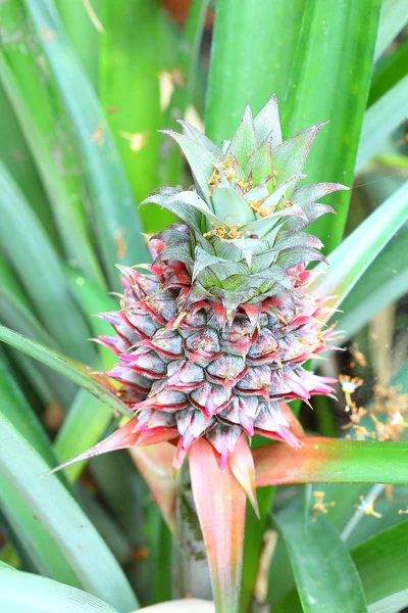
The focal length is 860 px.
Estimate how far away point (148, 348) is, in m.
0.392
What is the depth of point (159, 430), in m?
0.399
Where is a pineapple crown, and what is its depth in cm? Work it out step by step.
Pixel: (244, 210)
Edges: (227, 317), (272, 96)
Size in the image = √((272 − 227)² + (317 − 96)²) = 226 px
Real size ≈ 9.6 cm
Depth = focal length × real size / size in the image = 860 × 9.6 / 226 = 36.5 cm
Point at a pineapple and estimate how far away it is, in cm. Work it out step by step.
Pixel: (225, 298)
Edges: (176, 467), (274, 99)
Size in the image = √((274 − 176)² + (467 − 99)²) = 381 px
Real size ≈ 16.7 cm
Depth = focal length × real size / size in the image = 860 × 16.7 / 381 = 37.7 cm
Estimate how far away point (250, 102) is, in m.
0.489
